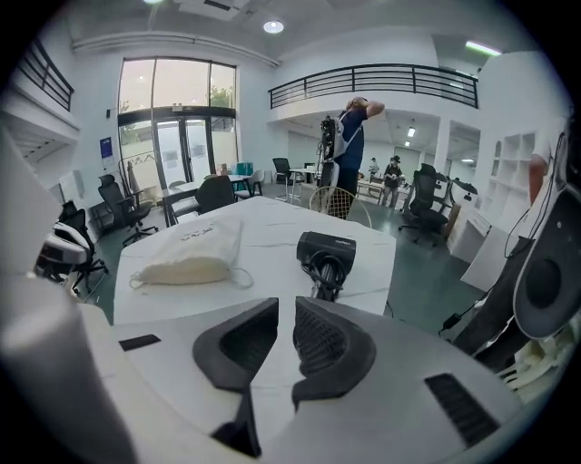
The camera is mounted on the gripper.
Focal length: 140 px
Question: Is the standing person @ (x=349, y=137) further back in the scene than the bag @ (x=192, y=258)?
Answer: Yep.

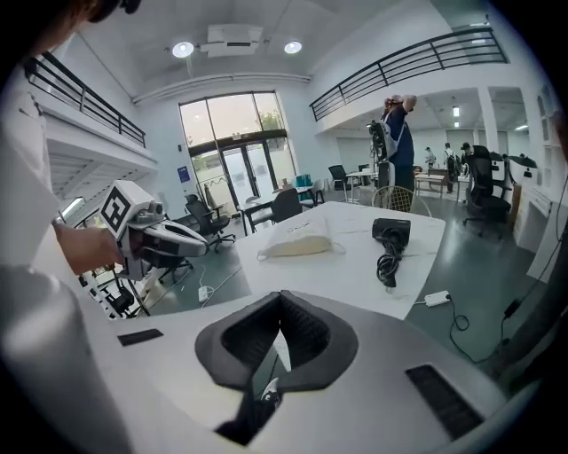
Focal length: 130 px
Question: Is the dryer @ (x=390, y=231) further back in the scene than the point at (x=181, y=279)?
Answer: Nope.

